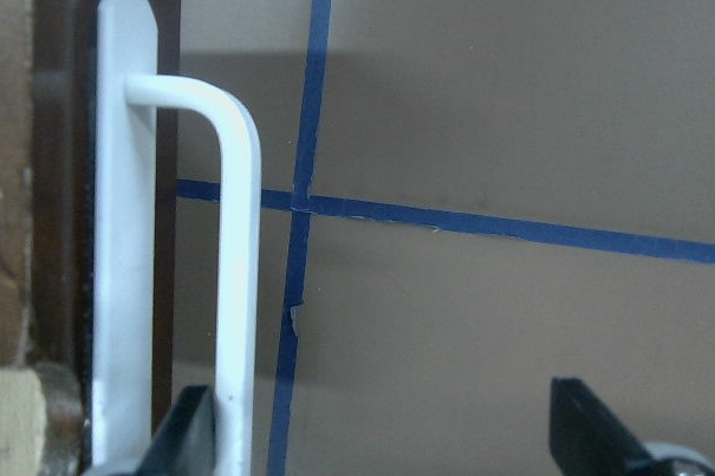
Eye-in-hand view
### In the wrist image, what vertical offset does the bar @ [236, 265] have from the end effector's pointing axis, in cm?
Roughly 4.4 centimeters up.

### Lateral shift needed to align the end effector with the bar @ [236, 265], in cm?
Roughly 3.7 centimeters left for the bar @ [236, 265].

